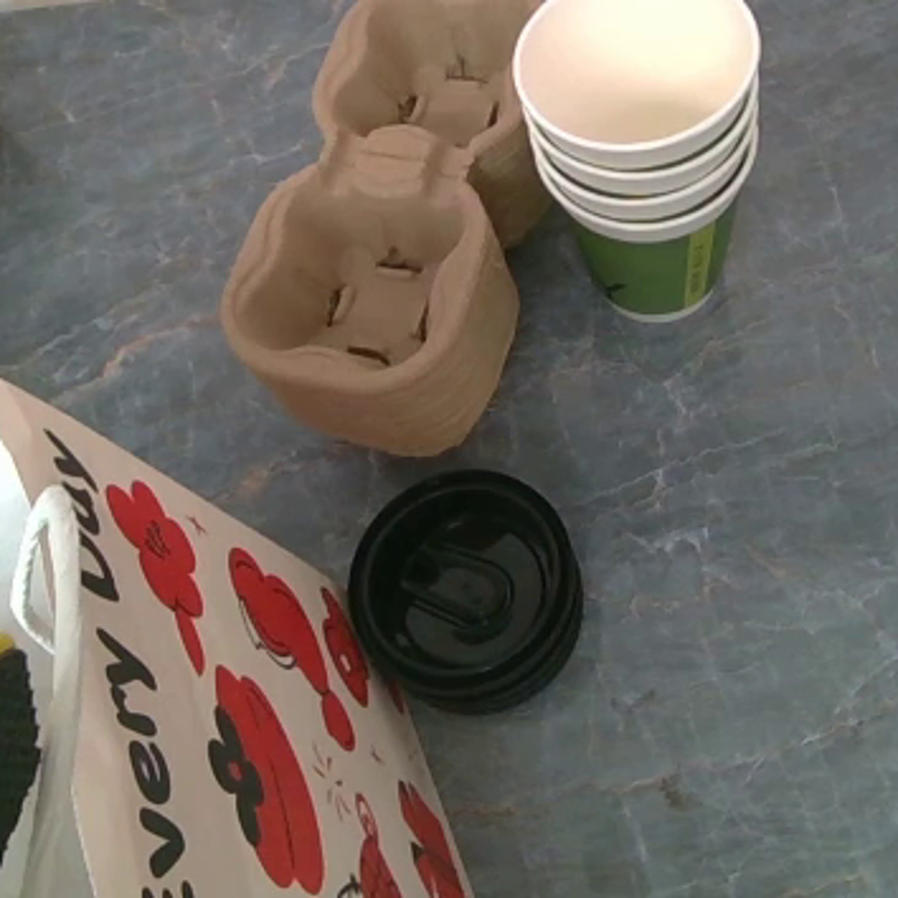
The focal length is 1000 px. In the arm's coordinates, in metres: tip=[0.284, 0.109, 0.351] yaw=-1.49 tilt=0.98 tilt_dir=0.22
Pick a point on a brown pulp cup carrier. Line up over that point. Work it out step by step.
Brown pulp cup carrier: at (369, 303)
Spot straight below the gripper: (679, 818)
Offset right in the picture ≈ -0.113 m
Offset up in the picture ≈ 0.203 m
Picture right, in the arm's axes = (cos(yaw), sin(yaw)) = (cos(-1.49), sin(-1.49)) = (0.081, -0.997)
Picture up, in the arm's axes = (-sin(yaw), cos(yaw)) = (0.997, 0.081)
Move = offset right · picture right + offset up · picture up = -0.113 · (0.081, -0.997) + 0.203 · (0.997, 0.081) = (0.193, 0.129) m
Target = tip + move = (0.284, 0.109) + (0.193, 0.129) = (0.477, 0.238) m
Length of the move = √(0.193² + 0.129²) = 0.232 m
Lined up before moving (within 0.02 m)? 0.232 ≥ 0.02, so no
